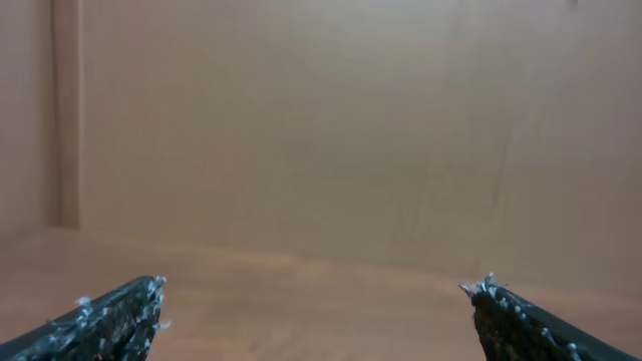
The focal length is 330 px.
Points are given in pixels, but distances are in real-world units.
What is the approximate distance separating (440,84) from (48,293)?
0.690 meters

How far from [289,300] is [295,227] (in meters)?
0.176

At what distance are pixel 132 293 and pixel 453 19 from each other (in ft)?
2.049

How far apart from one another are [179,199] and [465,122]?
0.566 meters

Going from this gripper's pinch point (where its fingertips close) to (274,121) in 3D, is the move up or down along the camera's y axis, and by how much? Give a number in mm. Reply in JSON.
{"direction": "up", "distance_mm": 143}

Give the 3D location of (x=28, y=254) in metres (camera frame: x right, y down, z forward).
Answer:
(-0.497, 0.124, 0.545)

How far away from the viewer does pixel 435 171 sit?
0.612m

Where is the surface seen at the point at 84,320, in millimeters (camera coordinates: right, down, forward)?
(-51, 30, 69)

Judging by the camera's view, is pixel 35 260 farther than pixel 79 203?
No

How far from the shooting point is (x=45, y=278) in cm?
48.4

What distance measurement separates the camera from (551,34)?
0.555 m

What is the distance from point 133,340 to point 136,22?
661mm

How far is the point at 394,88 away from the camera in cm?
58.2

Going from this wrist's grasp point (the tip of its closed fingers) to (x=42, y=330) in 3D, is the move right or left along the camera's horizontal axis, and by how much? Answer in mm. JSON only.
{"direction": "left", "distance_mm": 55}

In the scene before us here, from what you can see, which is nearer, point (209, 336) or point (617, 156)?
point (209, 336)

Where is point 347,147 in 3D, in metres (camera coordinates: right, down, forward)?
(0.046, -0.061, 0.608)

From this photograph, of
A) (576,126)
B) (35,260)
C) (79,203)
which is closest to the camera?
(35,260)

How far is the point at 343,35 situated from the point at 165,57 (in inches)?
12.85

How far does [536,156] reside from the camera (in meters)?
0.601

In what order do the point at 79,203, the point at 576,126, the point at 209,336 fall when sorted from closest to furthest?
the point at 209,336, the point at 576,126, the point at 79,203

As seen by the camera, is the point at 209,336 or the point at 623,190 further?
the point at 623,190

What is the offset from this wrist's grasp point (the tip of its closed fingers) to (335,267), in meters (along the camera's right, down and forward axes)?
(0.025, 0.127, 0.511)

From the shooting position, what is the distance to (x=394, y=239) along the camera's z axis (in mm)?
643

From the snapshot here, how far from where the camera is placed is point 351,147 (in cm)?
60.8

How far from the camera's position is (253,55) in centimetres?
58.2

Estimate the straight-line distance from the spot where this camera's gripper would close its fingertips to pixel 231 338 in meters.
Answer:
0.366

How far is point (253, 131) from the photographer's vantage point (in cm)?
61.0
